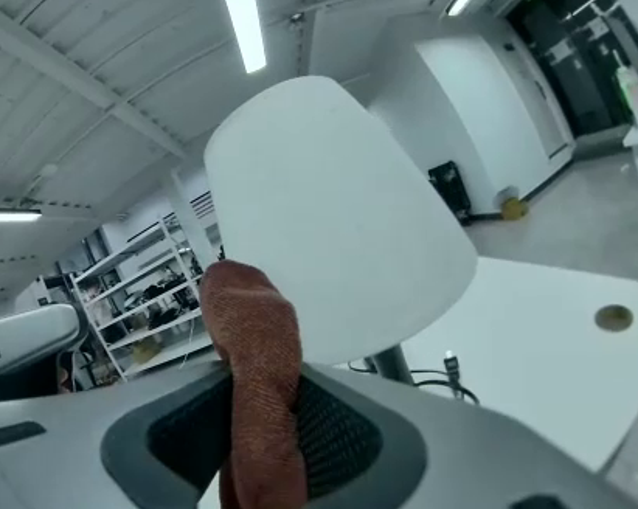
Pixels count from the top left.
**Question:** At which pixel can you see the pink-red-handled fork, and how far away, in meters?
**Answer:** no pink-red-handled fork visible

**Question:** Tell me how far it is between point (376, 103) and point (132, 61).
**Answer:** 3.57 meters

